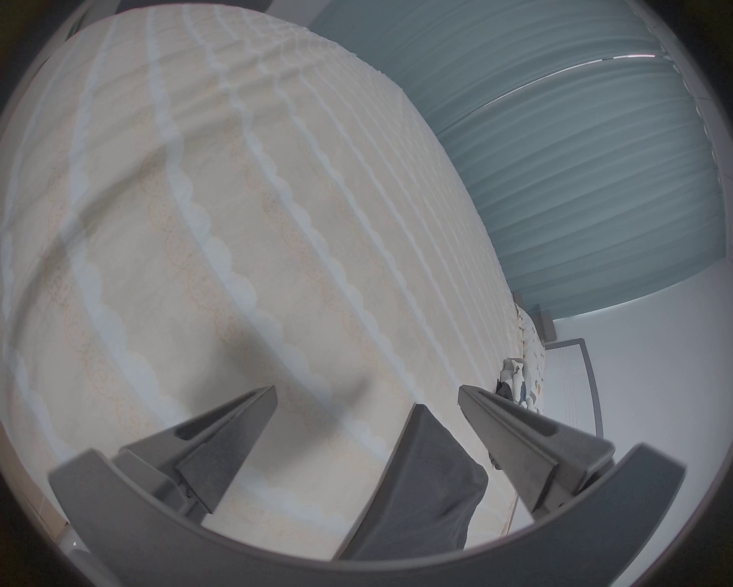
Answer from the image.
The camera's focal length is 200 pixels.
For this image, is the point at (291,470) less than 2 inches away from the camera?
no

What's the distance from my viewpoint to the point at (507,248)? Roughly is fine. Don't use digits.
forty-nine inches

How do the point at (339,156) and the point at (342,441) compare, which is closer to the camera?
the point at (342,441)

Depth of the point at (280,154) from the viewer? Roughly is fine. Don't use digits.
six inches

